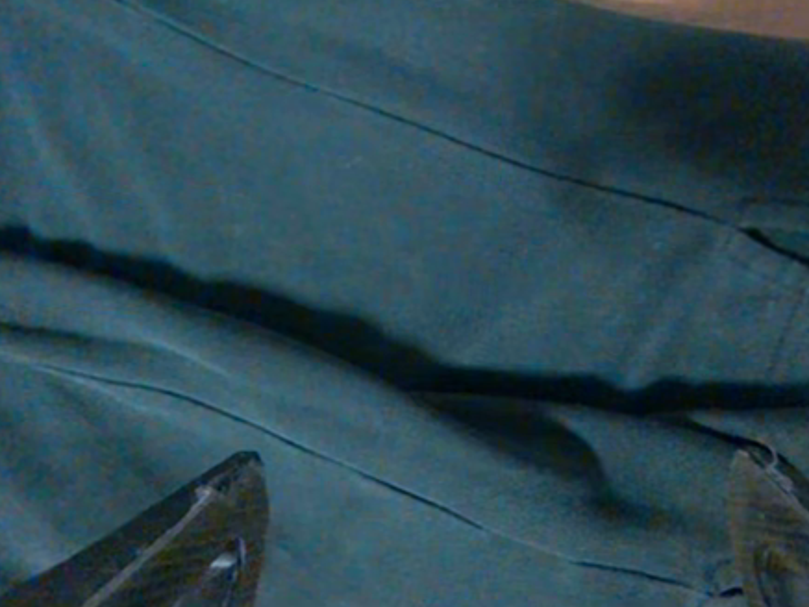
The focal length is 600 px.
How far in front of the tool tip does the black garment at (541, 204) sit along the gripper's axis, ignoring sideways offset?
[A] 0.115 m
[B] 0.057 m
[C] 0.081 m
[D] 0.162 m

A

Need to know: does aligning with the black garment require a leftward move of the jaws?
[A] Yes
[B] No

B

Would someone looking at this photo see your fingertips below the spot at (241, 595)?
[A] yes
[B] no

B

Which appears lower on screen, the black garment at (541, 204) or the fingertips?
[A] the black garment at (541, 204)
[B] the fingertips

B

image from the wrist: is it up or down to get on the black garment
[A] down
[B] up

B

